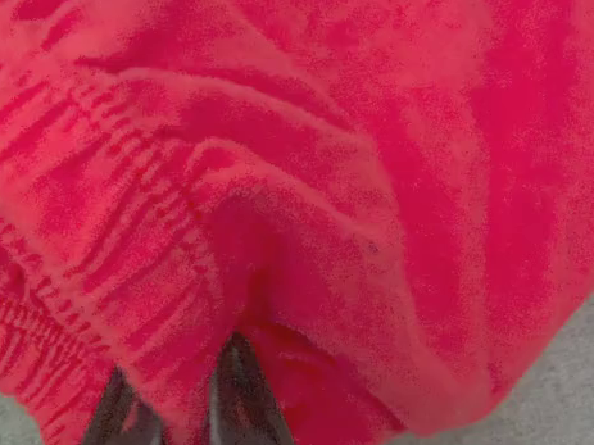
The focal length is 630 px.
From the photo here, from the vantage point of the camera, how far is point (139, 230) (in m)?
0.087

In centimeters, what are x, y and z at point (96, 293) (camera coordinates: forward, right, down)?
(8.4, -2.7, 1.0)

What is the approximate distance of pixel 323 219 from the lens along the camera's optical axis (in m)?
0.102

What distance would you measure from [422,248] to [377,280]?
0.109ft

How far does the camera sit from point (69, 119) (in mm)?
86

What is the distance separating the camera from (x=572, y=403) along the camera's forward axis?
0.485 ft

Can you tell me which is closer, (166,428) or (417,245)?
(166,428)

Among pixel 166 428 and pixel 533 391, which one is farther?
pixel 533 391

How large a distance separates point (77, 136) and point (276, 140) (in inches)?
1.35

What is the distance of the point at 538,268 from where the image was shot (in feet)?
0.483

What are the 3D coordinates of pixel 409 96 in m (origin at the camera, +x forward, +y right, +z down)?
(0.153, 0.026, -0.029)

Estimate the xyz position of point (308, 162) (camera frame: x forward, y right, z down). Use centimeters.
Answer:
(11.0, 0.2, -1.0)

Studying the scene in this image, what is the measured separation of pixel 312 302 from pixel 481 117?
7.6 cm

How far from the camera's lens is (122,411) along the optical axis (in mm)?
83

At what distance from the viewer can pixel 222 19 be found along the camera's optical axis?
0.381ft

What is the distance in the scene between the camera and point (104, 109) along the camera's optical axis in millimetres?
88

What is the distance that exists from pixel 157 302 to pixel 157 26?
0.048 m

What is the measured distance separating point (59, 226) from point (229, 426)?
35mm

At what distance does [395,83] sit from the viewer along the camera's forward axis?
0.154m

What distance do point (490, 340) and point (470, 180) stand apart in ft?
0.117
